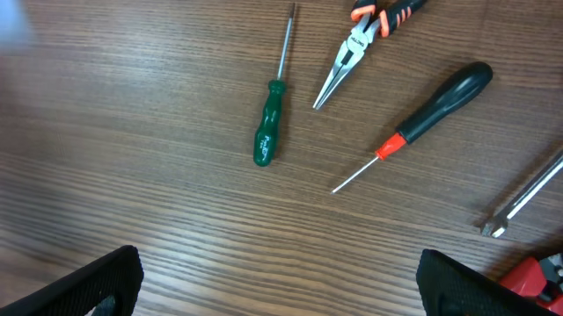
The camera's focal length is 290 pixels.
What's the left/right, up/down, in/out move that gets the jaws onto the screwdriver located at (x=468, y=82) (centimetres)? A rough figure will do.
=> Right: 13 centimeters / up: 4 centimeters / forward: 14 centimeters
Q: in the end effector's frame, how should the end effector translate to align with the pliers located at (x=391, y=17) (centimetres)? A rough figure will do.
=> Right: 8 centimeters / up: 8 centimeters
How much approach distance remains between the fingertips and the pliers located at (x=391, y=17) (centimetres)? A rough figure will do.
=> 16 centimeters
